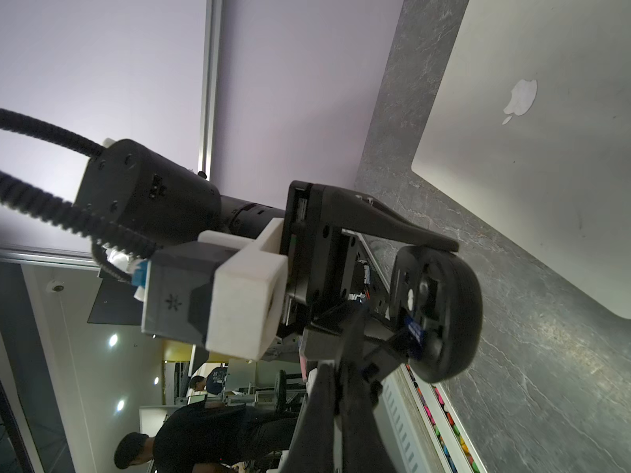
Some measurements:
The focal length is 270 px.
**Question:** Which is more close to camera, the wireless mouse at x=457, y=320 or the silver laptop at x=567, y=163?
**Answer:** The wireless mouse is in front.

**Question:** the camera and the spot at x=500, y=334 more than 9 cm apart? (Y/N)
**Answer:** Y.

**Question:** Tell me how far into the scene the spot at x=570, y=56 sits, measured from the camera.
**Answer:** Estimated at 18.6 cm.

**Question:** Find the distance between the spot at x=211, y=269 and the camera.
**Answer:** That's 9.6 cm.

**Question:** Taking the spot at x=265, y=321 as the reference, how far behind it is the spot at x=564, y=197 in depth?
**Answer:** My estimate is 8.0 cm.

**Question:** I'd like to know which is nearer the camera: the spot at x=112, y=174 or the spot at x=552, y=318.
**Answer:** the spot at x=112, y=174

